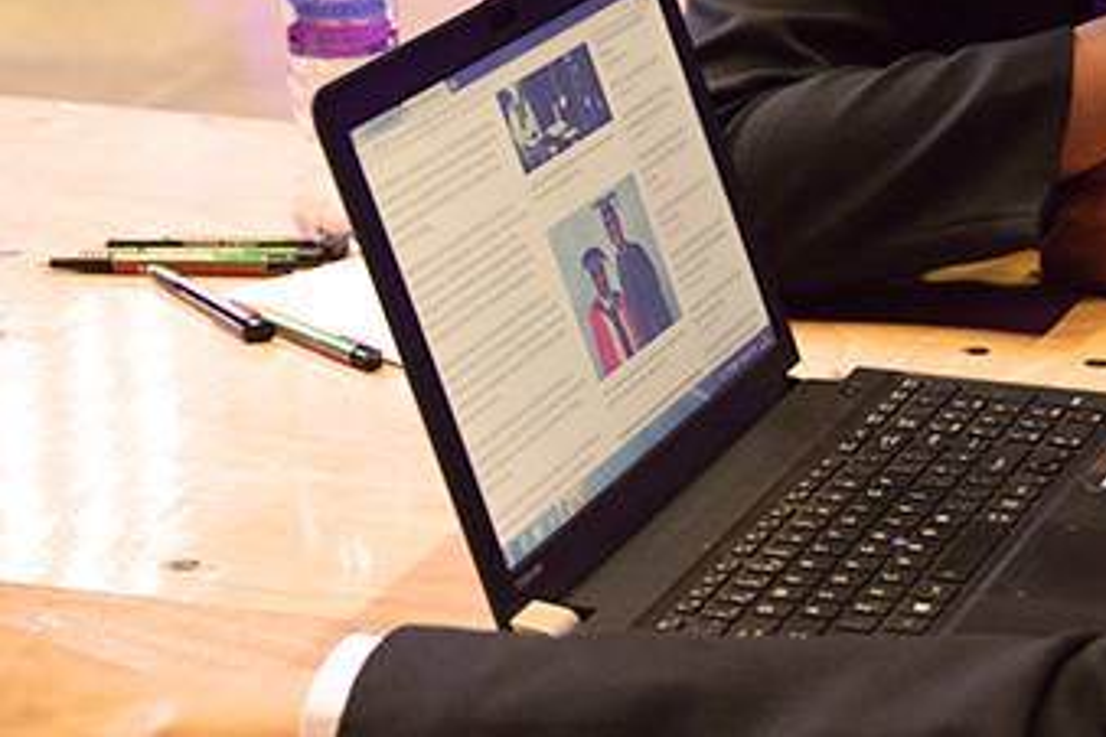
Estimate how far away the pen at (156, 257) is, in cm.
224.8
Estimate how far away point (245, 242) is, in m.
2.269
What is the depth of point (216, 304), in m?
2.179
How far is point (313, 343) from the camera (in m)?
2.132
